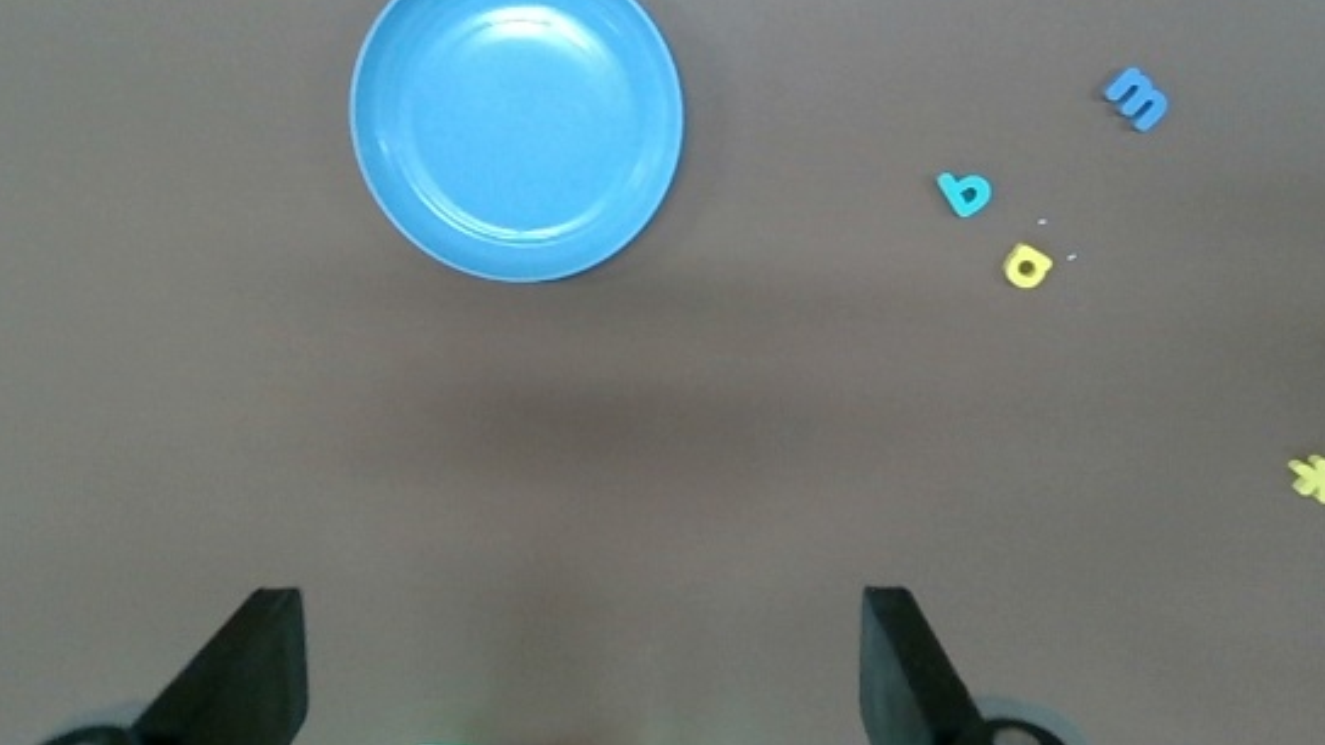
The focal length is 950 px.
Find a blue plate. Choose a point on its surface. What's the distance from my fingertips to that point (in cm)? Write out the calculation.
Where the fingertips would meet: pixel (586, 608), depth ≈ 16.4 cm
Blue plate: pixel (517, 88), depth ≈ 57.6 cm
Ahead = object depth - fingertip depth = 57.6 - 16.4 = 41.2 cm
Right of the fingertips ≈ -6.8 cm
Down from the fingertips ≈ -16.1 cm
Total distance = √(ahead² + right² + down²) = √(41.2² + (-6.8)² + (-16.1)²) = 44.8 cm
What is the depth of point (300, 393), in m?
0.625
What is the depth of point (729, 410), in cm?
62.3
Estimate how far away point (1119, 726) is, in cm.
67.0
